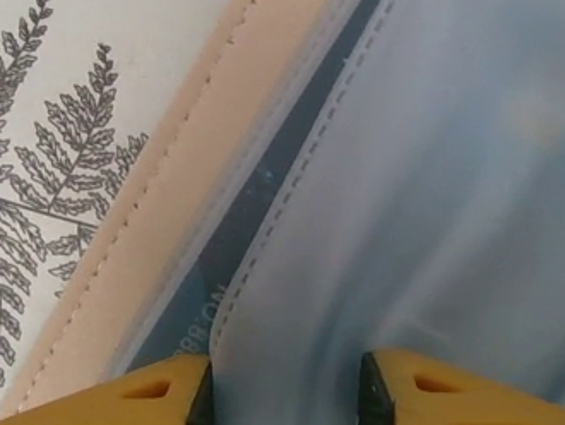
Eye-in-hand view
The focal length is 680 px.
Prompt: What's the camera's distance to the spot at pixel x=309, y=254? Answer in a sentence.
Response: Looking through the camera, the spot at pixel x=309, y=254 is about 9.2 cm away.

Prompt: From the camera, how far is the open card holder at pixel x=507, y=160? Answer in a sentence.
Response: The open card holder at pixel x=507, y=160 lies at roughly 8.7 cm from the camera.

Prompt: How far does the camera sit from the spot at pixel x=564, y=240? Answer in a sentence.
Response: From the lens, the spot at pixel x=564, y=240 is about 9.0 cm away.

